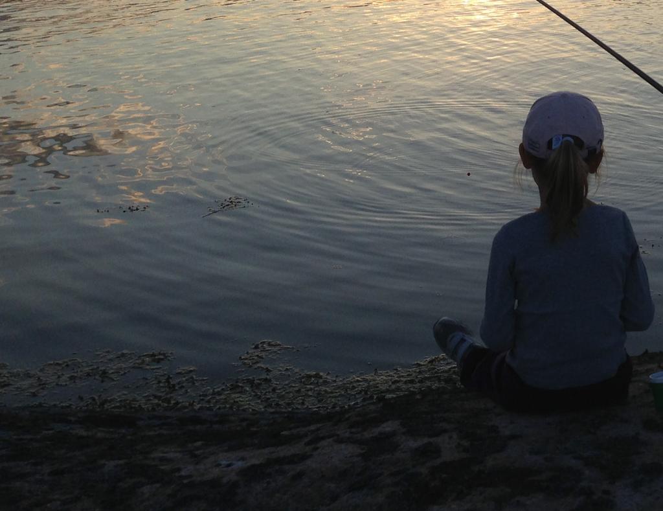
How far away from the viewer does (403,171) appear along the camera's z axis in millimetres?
8336

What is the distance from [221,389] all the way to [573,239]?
7.89 feet

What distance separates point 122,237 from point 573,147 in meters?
4.85

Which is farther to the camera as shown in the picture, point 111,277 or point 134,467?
point 111,277

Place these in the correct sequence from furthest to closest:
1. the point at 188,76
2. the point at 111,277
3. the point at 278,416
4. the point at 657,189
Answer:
1. the point at 188,76
2. the point at 657,189
3. the point at 111,277
4. the point at 278,416

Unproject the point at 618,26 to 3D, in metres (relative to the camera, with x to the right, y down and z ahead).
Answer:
(4.60, -3.68, 14.38)

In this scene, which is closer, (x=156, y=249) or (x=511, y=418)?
(x=511, y=418)

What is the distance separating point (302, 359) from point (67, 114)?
22.9ft

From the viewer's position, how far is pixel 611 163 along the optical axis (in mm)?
8281

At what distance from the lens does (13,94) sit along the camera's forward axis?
11969 millimetres

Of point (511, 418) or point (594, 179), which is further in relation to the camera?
point (594, 179)

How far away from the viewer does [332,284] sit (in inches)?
235

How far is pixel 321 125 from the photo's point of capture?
32.6 ft

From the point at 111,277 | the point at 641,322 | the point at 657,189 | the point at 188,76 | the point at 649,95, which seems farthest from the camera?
the point at 188,76

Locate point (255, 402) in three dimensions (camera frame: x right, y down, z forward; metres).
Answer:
(-0.38, 0.74, 4.51)

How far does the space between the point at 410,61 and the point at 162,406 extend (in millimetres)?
9454

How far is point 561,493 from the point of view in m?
2.62

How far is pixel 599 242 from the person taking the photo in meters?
2.83

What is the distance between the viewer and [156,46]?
1485cm

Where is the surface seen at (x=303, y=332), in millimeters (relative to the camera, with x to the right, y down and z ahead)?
(-163, 457, 5305)

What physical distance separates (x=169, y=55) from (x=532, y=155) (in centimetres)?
1189

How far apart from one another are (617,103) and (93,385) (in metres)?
7.33

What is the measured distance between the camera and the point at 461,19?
17.1 meters
